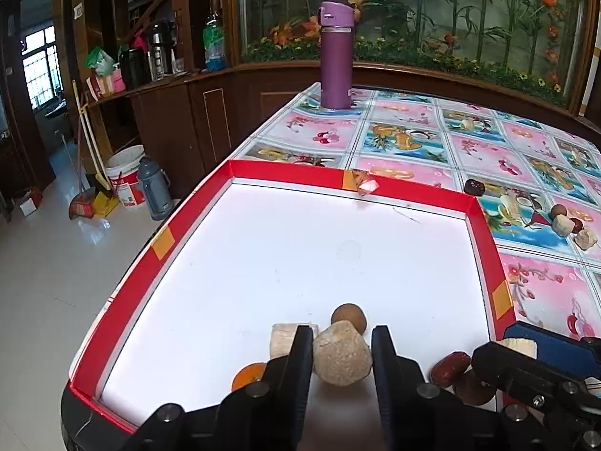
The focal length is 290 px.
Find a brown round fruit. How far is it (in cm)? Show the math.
Pixel: (349, 312)
Opposite edges: (334, 310), (366, 322)
Apparent span = sqrt((366 - 334)^2 + (322 - 310)^2) = 34 px
True span ≈ 2.0 cm
Depth = focal length * true span / apparent span = 290 * 2.0 / 34 = 17.1 cm
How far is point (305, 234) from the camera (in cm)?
24.7
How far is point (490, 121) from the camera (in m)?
0.532
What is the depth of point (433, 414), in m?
0.069
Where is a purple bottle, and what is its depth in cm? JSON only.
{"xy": [336, 16], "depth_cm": 38.7}
